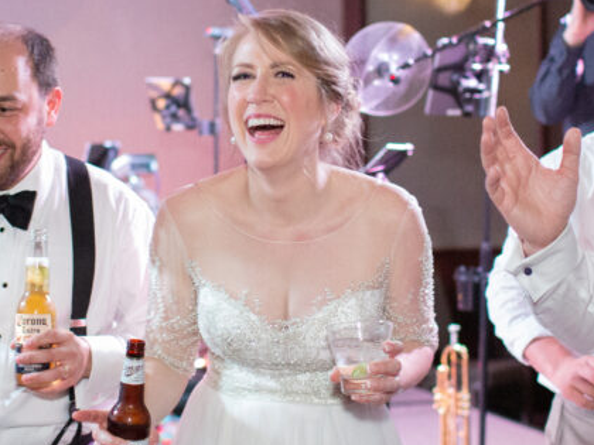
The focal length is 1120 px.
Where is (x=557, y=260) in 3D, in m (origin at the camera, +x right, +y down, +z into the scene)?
(0.48, 0.07, 2.11)

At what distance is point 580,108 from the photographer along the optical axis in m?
4.27

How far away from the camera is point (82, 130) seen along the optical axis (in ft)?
24.8

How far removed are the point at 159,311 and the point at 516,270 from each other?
77cm

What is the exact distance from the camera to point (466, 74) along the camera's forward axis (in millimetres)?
4570

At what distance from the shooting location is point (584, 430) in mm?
3124

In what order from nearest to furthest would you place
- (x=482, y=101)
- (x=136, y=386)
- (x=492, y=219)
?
(x=136, y=386) → (x=482, y=101) → (x=492, y=219)

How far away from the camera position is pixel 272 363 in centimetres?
233

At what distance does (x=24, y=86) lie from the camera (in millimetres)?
2645

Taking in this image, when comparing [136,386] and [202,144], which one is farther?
[202,144]

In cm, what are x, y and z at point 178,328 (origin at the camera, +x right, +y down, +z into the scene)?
(-25, 23, 241)

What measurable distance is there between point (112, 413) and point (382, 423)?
573 millimetres

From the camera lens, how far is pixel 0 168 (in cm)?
264

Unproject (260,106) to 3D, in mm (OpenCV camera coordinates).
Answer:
(-75, -240, 2295)

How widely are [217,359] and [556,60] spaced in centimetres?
228

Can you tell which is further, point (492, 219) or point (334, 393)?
point (492, 219)

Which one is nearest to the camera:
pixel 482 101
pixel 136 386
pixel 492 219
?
pixel 136 386

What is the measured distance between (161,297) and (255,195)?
0.30 meters

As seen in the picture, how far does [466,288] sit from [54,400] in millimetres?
2595

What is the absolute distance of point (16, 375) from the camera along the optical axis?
2.49 metres

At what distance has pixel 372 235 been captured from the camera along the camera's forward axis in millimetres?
2398

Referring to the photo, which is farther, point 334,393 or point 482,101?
point 482,101

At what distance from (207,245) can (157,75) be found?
5465 mm
